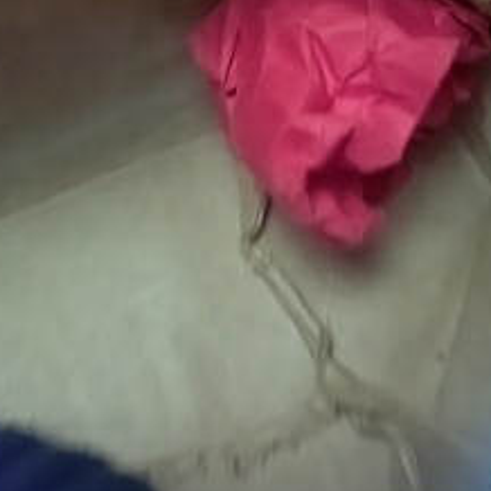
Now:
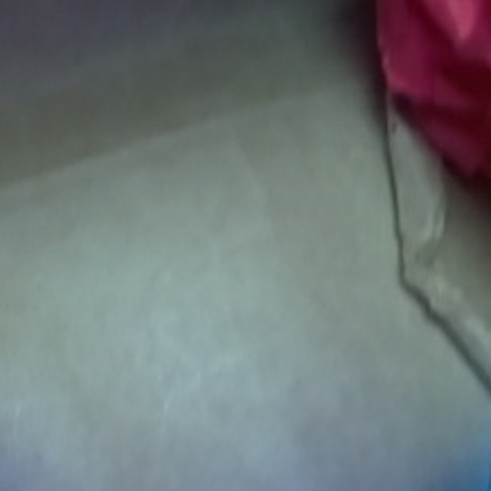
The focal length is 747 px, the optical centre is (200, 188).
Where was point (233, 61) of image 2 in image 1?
[148, 126]
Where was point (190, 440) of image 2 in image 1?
[114, 336]
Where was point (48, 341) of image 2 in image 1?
[44, 288]
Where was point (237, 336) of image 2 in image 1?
[142, 283]
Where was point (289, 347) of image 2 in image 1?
[170, 288]
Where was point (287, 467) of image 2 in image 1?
[164, 349]
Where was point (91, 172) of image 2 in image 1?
[67, 198]
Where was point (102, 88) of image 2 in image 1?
[73, 150]
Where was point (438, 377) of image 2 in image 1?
[254, 302]
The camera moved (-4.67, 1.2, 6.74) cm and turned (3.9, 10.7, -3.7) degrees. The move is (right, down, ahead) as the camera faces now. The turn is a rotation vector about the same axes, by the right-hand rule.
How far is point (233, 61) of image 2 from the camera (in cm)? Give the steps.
In image 1: (148, 126)
Lens distortion: small
Without the rotation = (148, 126) rotated by (-3.9, -10.7, 3.7) degrees = (7, 168)
Parallax in x = 7 - 233 = -226 px
Pixels from centre = 7 - 200 = -193 px
Depth = (focal length × move right - pixels from centre × move ahead) / parallax = (747 × (-4.67) - (-193) × 6.74) / (-226) = (-3488.49 - (-1300.82)) / (-226) = -2187.67 / (-226) = 9.7 cm
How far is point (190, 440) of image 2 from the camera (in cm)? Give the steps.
In image 1: (114, 336)
Lens distortion: small
Without the rotation = (114, 336) rotated by (-3.9, -10.7, 3.7) degrees = (-47, 386)
Parallax in x = -47 - 190 = -237 px
Pixels from centre = -47 - 200 = -247 px
Depth = (focal length × move right - pixels from centre × move ahead) / parallax = (747 × (-4.67) - (-247) × 6.74) / (-237) = (-3488.49 - (-1664.78)) / (-237) = -1823.71 / (-237) = 7.7 cm
